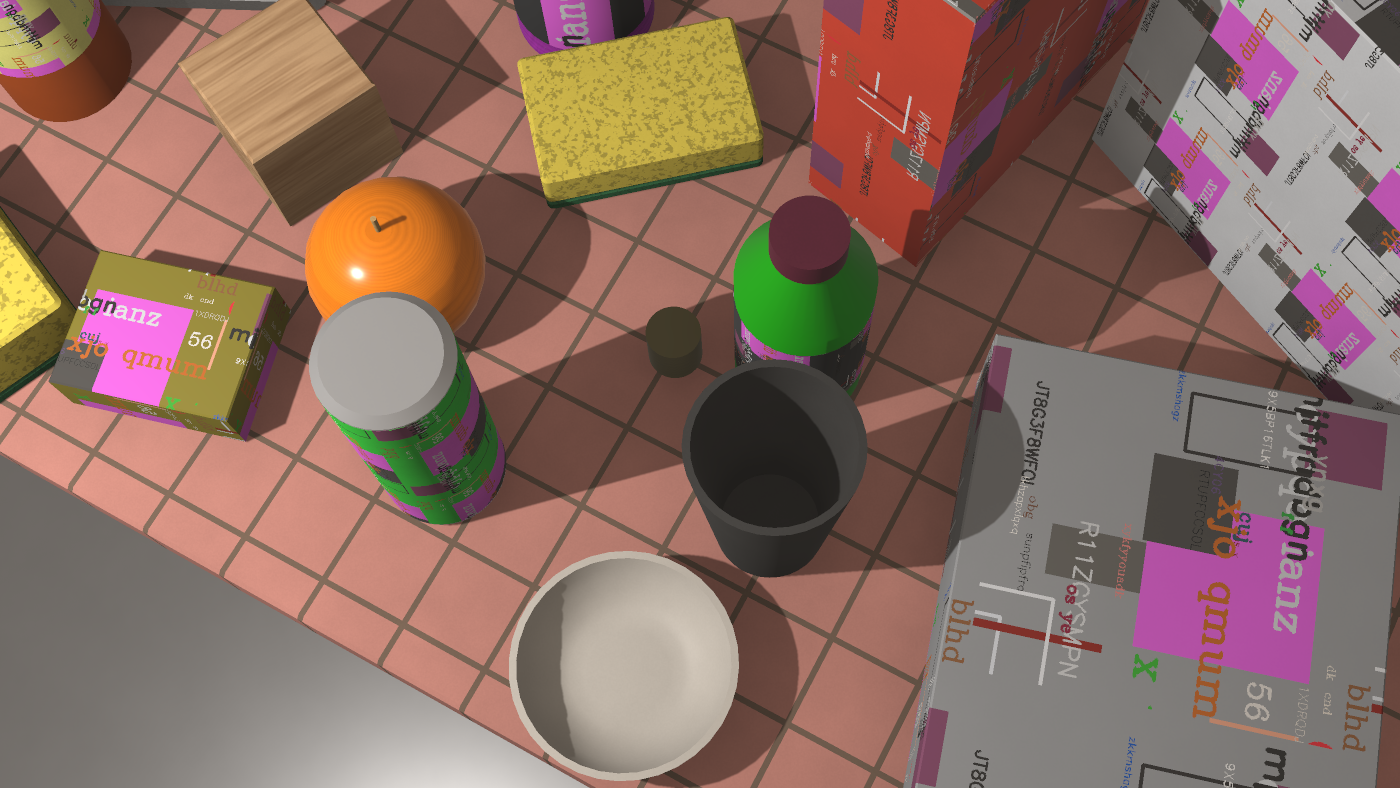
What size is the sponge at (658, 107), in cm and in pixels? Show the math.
Actual size ~ 10.0 cm
Edges: (532, 134), (751, 89)
Size in the image = sqrt((751 - 532)**2 + (134 - 89)**2) = 224 px
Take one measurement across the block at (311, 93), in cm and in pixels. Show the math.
Actual size ~ 6.5 cm
Edges: (231, 146), (358, 63)
Size in the image = sqrt((358 - 231)**2 + (146 - 63)**2) = 152 px
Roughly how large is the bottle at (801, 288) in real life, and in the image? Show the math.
Actual size ~ 5.5 cm
Edges: (734, 276), (874, 303)
Size in the image = sqrt((874 - 734)**2 + (303 - 276)**2) = 143 px
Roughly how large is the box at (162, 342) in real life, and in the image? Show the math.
Actual size ~ 8.6 cm
Edges: (72, 322), (271, 366)
Size in the image = sqrt((271 - 72)**2 + (366 - 322)**2) = 204 px
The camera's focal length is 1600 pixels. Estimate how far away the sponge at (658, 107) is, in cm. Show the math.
Distance from the camera = focal length * actual size / size in the image = 1600 * 10.0 / 224 = 71.4 cm
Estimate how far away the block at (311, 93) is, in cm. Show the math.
Distance from the camera = focal length * actual size / size in the image = 1600 * 6.5 / 152 = 68.4 cm
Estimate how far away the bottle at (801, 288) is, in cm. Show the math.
Distance from the camera = focal length * actual size / size in the image = 1600 * 5.5 / 143 = 61.5 cm
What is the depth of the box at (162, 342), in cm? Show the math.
Distance from the camera = focal length * actual size / size in the image = 1600 * 8.6 / 204 = 67.5 cm
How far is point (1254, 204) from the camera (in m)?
0.652
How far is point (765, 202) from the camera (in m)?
0.731
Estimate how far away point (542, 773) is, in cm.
147.4
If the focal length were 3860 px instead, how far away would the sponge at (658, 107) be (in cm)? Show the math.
Distance from the camera = focal length * actual size / size in the image = 3860 * 10.0 / 224 = 172.3 cm
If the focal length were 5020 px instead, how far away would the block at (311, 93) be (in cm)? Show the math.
Distance from the camera = focal length * actual size / size in the image = 5020 * 6.5 / 152 = 214.7 cm
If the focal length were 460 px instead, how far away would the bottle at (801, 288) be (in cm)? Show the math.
Distance from the camera = focal length * actual size / size in the image = 460 * 5.5 / 143 = 17.7 cm
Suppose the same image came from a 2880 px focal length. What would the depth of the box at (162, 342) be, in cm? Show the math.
Distance from the camera = focal length * actual size / size in the image = 2880 * 8.6 / 204 = 121.4 cm
